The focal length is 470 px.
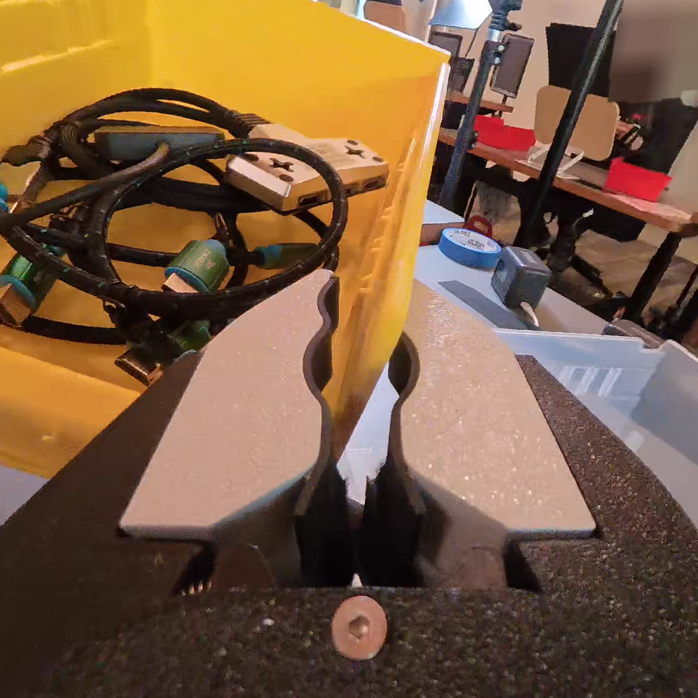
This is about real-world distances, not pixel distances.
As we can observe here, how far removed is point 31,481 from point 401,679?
0.288m

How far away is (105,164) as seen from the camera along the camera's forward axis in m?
0.218

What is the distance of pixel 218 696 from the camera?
4.9cm

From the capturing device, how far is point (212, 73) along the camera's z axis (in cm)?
30.9

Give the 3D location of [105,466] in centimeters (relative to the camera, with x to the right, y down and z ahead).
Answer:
(-3.7, 1.7, 7.5)

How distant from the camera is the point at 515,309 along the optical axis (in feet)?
1.966

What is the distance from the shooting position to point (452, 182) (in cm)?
87.7

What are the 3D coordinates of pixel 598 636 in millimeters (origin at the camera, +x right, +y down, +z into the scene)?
(27, 30, 52)

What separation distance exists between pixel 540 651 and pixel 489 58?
0.912 m

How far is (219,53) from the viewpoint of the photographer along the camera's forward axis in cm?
30.0

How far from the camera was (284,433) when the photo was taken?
79 mm

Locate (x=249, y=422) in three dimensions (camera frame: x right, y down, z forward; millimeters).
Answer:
(-16, 12, 81)

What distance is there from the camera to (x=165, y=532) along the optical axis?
0.067 m

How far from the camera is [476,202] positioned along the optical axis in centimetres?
280.0
